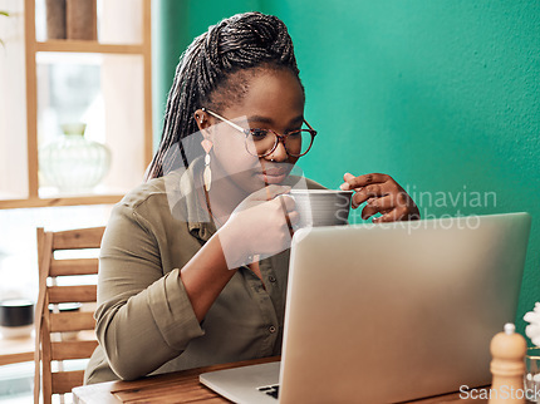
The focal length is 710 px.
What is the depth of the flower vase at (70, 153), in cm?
242.8
